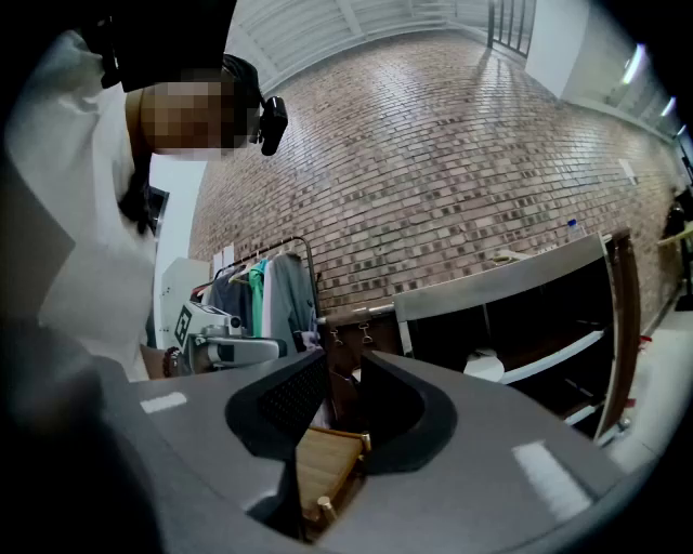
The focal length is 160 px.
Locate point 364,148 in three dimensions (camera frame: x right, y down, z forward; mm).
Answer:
(127, -942, 1056)

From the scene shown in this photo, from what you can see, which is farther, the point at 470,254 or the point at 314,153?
the point at 314,153

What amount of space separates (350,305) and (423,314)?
606 millimetres

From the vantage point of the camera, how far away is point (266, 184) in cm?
141.6

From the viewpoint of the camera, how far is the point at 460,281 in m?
0.37

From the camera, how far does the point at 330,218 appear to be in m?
1.08

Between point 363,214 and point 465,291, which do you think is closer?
point 465,291

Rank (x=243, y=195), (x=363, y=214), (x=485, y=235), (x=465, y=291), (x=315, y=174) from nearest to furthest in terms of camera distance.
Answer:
1. (x=465, y=291)
2. (x=485, y=235)
3. (x=363, y=214)
4. (x=315, y=174)
5. (x=243, y=195)

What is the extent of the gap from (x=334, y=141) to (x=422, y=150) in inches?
29.51

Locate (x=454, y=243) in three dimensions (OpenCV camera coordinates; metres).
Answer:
(0.576, -0.160, 0.787)

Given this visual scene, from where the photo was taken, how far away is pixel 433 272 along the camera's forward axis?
81.5cm

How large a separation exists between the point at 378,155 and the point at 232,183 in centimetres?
190.4

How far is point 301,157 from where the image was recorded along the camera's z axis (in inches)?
50.59

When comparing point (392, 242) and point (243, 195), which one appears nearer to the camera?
point (392, 242)

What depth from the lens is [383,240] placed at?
0.93m

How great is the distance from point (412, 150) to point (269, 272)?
116.3cm

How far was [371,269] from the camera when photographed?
94.1cm

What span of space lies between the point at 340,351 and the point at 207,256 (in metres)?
2.21

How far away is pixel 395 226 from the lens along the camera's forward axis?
3.008 ft

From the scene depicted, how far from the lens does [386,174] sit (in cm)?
97.3

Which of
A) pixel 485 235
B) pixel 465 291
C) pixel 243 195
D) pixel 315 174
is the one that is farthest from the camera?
pixel 243 195

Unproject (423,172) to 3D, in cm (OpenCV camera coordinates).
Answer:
(48.1, -63.7, 88.0)

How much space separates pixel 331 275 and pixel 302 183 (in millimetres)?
829
